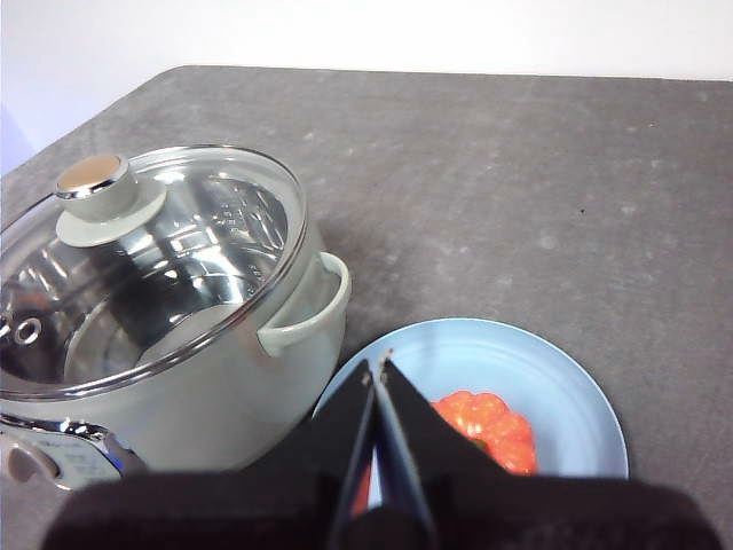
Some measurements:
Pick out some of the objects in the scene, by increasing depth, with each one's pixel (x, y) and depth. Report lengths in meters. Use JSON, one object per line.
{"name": "red tomato", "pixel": [505, 434], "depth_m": 0.294}
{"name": "blue plate", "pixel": [577, 432], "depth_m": 0.341}
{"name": "glass pot lid", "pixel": [118, 275], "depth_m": 0.417}
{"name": "white electric pot", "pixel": [178, 308], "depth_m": 0.460}

